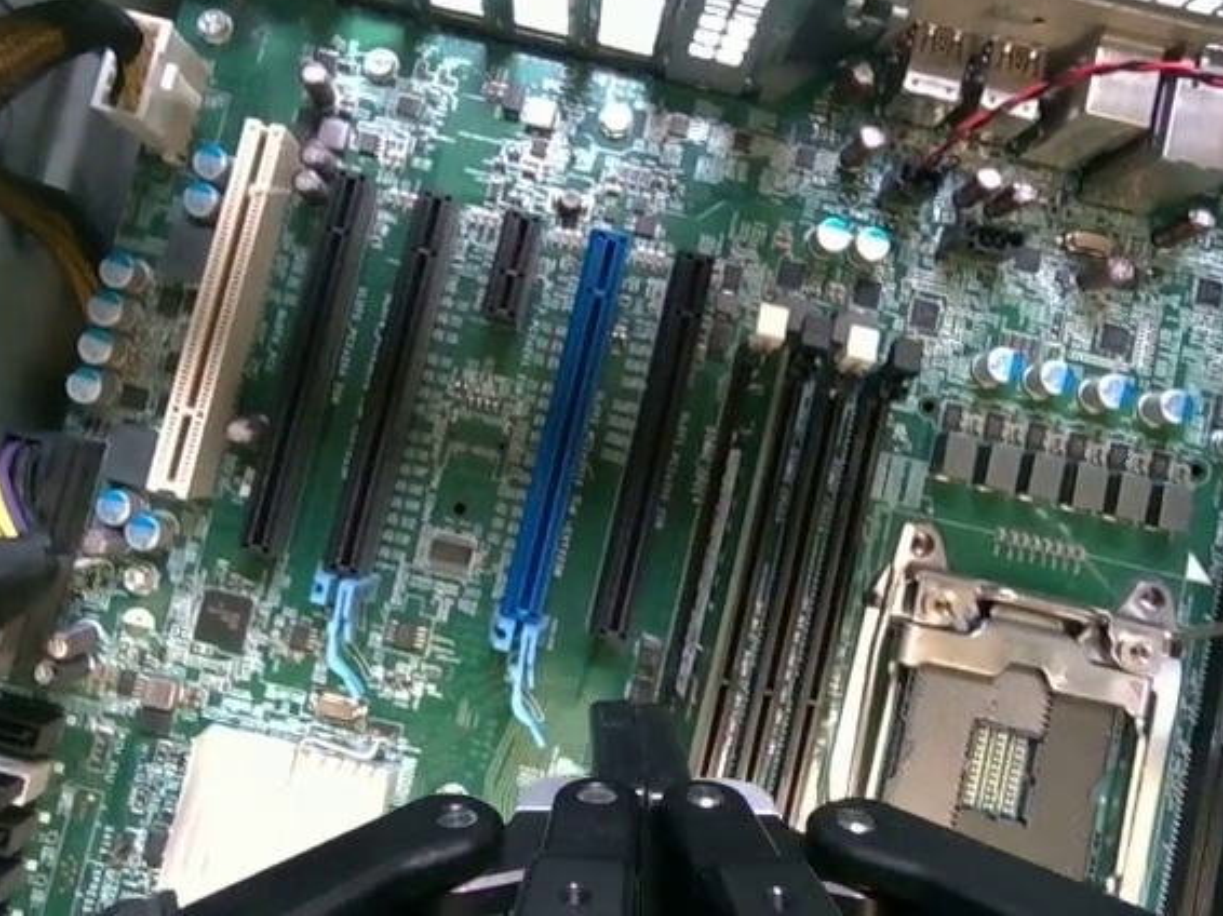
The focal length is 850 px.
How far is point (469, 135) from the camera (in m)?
0.21
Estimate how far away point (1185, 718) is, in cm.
19.8
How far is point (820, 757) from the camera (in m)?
0.19
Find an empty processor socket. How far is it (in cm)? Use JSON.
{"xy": [1010, 746], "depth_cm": 19.6}
